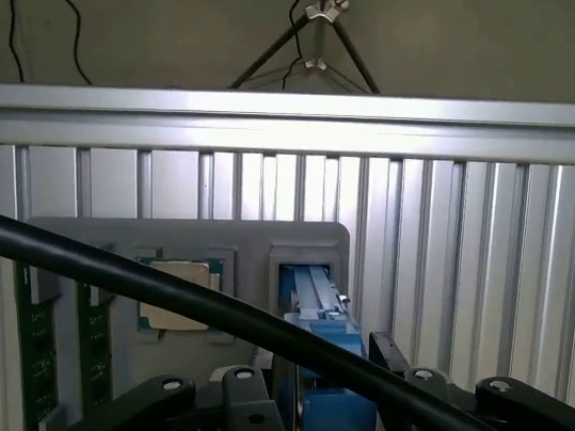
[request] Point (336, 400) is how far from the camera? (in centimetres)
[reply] 10.5
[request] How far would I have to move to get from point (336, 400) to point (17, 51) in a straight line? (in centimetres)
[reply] 133.6
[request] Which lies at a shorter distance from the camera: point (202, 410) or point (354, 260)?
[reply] point (202, 410)
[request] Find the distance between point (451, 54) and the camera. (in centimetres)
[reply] 111.8
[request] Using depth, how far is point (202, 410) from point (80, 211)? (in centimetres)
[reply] 21.4
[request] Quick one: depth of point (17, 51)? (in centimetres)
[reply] 112.2
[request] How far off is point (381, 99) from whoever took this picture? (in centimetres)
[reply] 26.5
